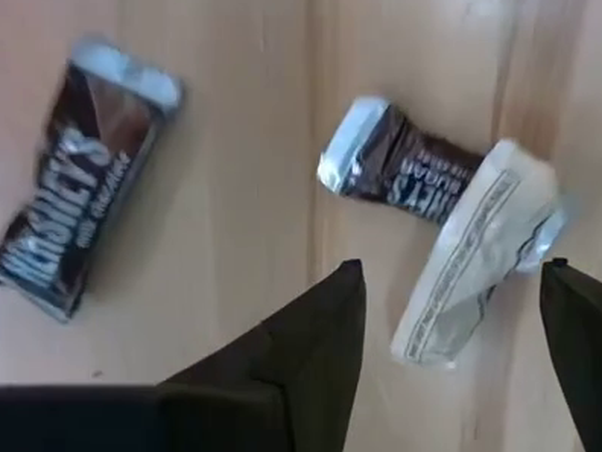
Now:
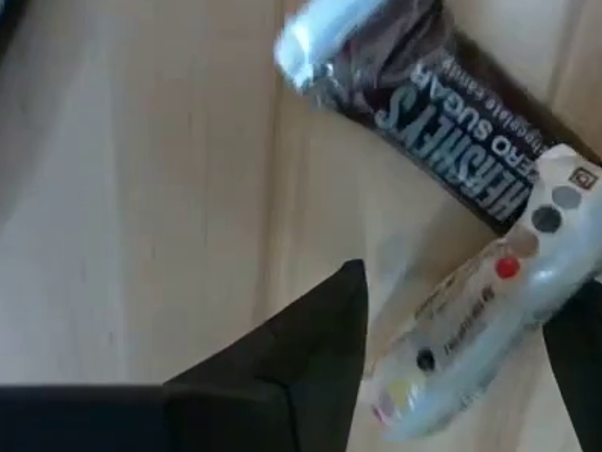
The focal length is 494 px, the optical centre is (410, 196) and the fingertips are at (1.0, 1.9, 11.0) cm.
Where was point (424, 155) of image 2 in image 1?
[419, 209]
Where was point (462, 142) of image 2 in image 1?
[444, 198]
